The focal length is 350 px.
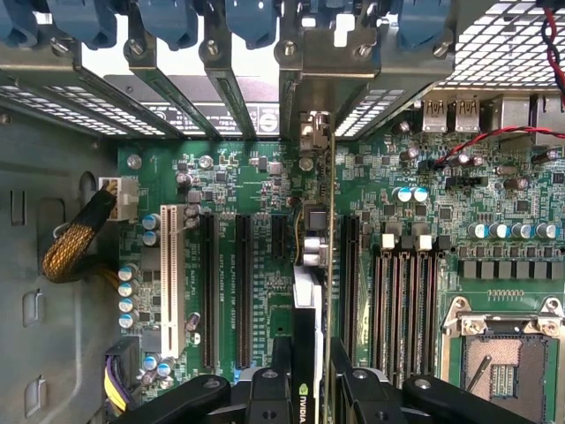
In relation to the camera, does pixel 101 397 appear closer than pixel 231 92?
No

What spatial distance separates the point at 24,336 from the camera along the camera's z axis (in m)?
0.142

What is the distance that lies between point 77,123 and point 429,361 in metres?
0.229

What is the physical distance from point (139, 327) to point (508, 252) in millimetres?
224

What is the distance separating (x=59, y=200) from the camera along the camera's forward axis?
16.3 cm

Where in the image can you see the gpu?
(311,264)

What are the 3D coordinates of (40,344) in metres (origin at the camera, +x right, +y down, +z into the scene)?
(-0.106, 0.056, 0.151)

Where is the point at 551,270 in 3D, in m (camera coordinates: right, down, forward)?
(0.159, 0.032, 0.202)

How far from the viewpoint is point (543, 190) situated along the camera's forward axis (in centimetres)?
20.5

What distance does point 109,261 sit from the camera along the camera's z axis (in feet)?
0.653

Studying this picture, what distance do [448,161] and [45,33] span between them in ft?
0.634

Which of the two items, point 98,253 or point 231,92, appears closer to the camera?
point 231,92

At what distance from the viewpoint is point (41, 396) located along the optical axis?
6.01 inches

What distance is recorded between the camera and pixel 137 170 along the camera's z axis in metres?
0.203

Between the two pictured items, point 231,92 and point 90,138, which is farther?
point 90,138

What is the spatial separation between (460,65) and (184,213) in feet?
0.502

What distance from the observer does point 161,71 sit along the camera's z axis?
0.319 ft

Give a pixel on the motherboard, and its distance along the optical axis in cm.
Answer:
[256,264], 20.6 cm

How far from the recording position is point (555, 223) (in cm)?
20.5
